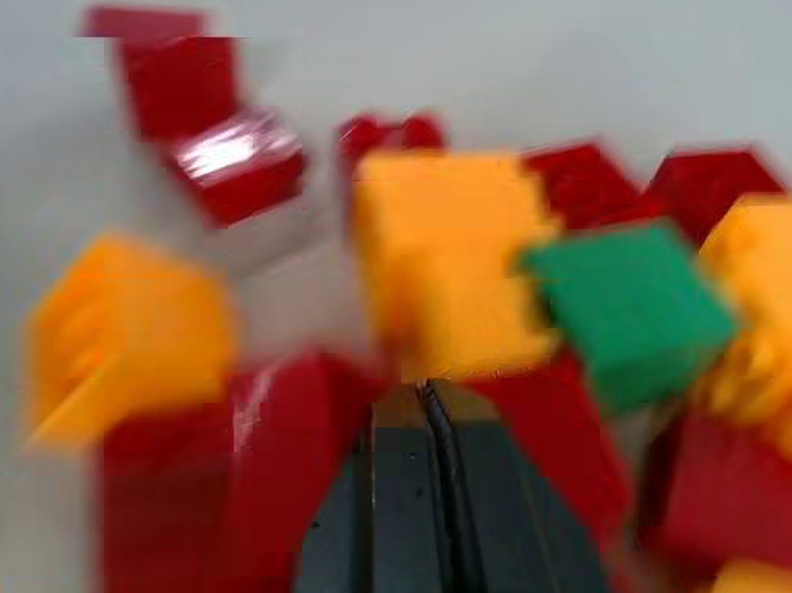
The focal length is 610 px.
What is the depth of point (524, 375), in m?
0.111
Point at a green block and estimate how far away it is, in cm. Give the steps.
Location: (626, 294)
Edges: (594, 235), (683, 388)
Apparent span = sqrt((683 - 594)^2 + (388 - 235)^2) = 177 px
Actual span ≈ 3.7 cm
Distance = focal length * actual span / apparent span = 610 * 3.7 / 177 = 12.8 cm
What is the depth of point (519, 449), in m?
0.071
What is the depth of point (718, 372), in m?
0.124
